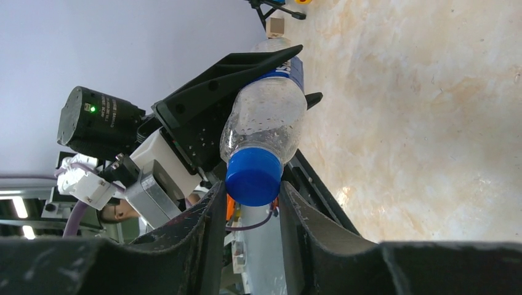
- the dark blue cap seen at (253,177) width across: 2.8 cm
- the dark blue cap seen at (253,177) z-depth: 13.5 cm
